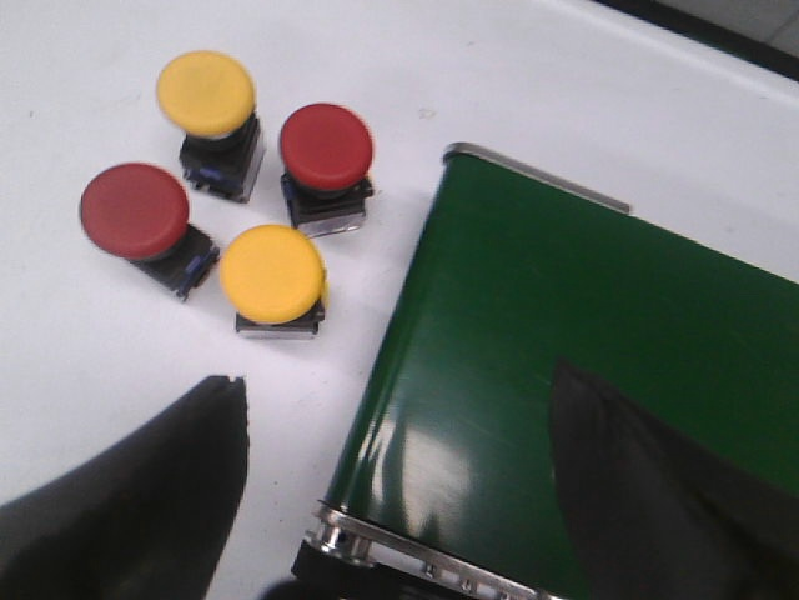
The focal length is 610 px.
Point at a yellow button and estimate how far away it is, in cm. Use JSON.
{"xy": [206, 90], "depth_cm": 24.6}
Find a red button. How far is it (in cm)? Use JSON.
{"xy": [134, 205], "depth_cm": 22.9}
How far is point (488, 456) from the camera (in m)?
0.227
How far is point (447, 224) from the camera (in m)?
0.251
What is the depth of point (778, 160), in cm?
36.6
